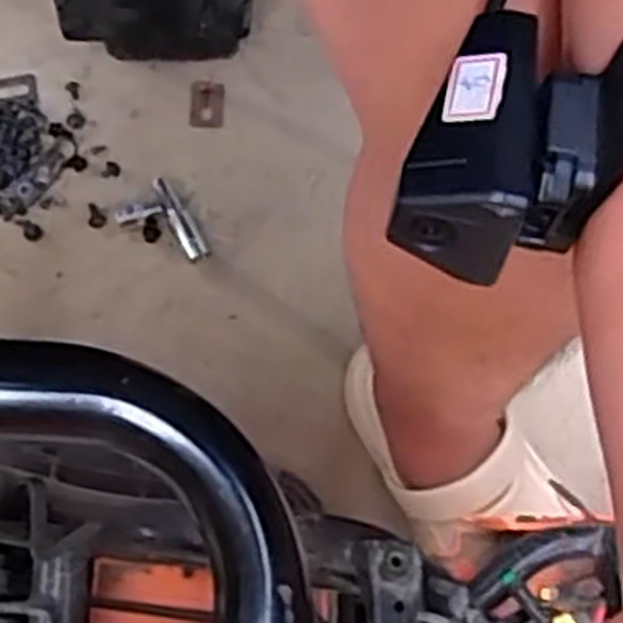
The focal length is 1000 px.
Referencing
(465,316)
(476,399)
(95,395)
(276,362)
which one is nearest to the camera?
(95,395)

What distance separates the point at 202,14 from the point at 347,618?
0.469 meters

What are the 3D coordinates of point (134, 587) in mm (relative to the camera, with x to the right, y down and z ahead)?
(-97, 150, 554)

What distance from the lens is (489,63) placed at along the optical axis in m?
0.257

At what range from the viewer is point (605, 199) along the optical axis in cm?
23.7

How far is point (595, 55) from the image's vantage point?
26.2cm

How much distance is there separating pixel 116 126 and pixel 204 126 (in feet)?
0.251

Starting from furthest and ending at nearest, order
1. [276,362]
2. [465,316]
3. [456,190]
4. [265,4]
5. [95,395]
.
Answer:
1. [265,4]
2. [276,362]
3. [465,316]
4. [456,190]
5. [95,395]

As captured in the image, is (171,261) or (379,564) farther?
(171,261)

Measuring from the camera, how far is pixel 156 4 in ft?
2.506

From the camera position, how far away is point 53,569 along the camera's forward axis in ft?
1.520

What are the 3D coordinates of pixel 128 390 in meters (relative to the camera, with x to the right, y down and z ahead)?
(-0.033, 0.014, 0.178)

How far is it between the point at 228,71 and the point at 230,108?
0.036 meters

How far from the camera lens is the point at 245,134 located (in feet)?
2.797

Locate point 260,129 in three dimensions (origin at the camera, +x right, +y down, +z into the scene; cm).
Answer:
(-4.4, -15.6, 85.3)

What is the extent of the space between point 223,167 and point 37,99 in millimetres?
176

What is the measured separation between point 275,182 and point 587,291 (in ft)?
2.013

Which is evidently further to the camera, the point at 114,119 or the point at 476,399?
the point at 114,119

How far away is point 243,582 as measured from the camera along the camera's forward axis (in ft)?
0.581

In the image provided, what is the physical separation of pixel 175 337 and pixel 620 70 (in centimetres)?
60.7

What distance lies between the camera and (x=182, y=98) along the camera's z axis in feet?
2.828

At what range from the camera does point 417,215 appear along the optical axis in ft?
0.799

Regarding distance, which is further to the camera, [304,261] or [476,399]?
[304,261]
